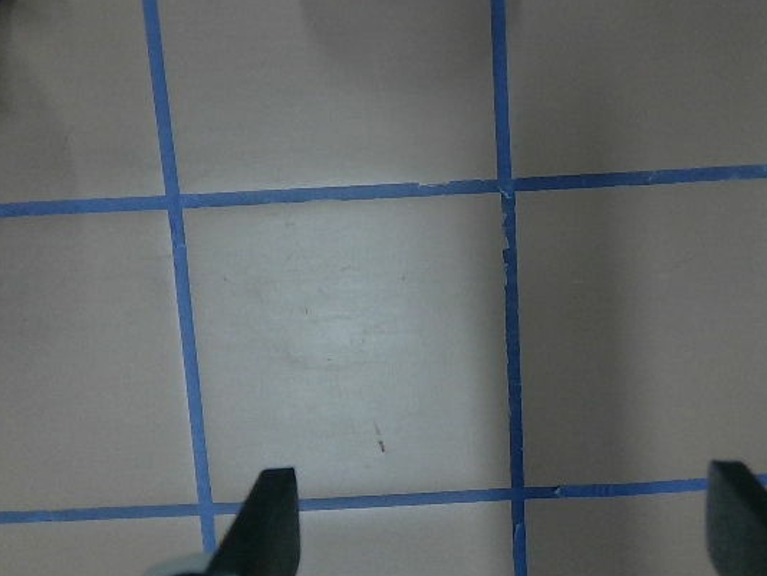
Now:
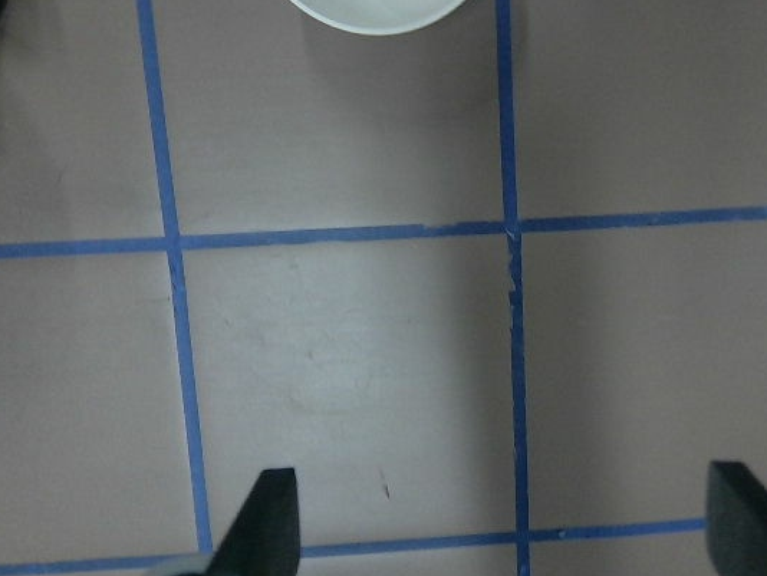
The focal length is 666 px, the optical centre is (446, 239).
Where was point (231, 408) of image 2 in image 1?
[232, 364]
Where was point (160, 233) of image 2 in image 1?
[161, 192]
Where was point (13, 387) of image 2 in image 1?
[24, 341]
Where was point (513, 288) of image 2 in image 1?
[507, 245]
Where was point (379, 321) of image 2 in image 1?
[375, 278]
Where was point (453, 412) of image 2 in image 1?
[448, 370]
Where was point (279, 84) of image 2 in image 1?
[274, 44]
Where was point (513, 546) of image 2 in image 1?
[508, 503]
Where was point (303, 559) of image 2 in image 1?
[303, 513]
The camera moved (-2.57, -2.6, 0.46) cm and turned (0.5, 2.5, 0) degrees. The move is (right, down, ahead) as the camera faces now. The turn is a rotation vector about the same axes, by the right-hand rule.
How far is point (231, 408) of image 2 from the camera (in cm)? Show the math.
Match in image 1: (232, 364)
Lens distortion: small
With the camera's turn undone = (232, 364) rotated by (-0.5, -2.5, 0) degrees = (199, 372)
Disparity in y = 372 - 408 = -36 px
Pixels from centre = 372 - 239 = 133 px
Depth = (focal length * move down - pixels from centre * move ahead) / disparity = (666 * (-2.6) - 133 * 0.46) / (-36) = (-1731.6 - 61.18) / (-36) = -1792.78 / (-36) = 49.8 cm
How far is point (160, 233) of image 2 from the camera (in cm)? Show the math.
Match in image 1: (161, 192)
Lens distortion: small
With the camera's turn undone = (161, 192) rotated by (-0.5, -2.5, 0) degrees = (126, 197)
Disparity in y = 197 - 233 = -36 px
Pixels from centre = 197 - 239 = -42 px
Depth = (focal length * move down - pixels from centre * move ahead) / disparity = (666 * (-2.6) - (-42) * 0.46) / (-36) = (-1731.6 - (-19.32)) / (-36) = -1712.28 / (-36) = 47.6 cm
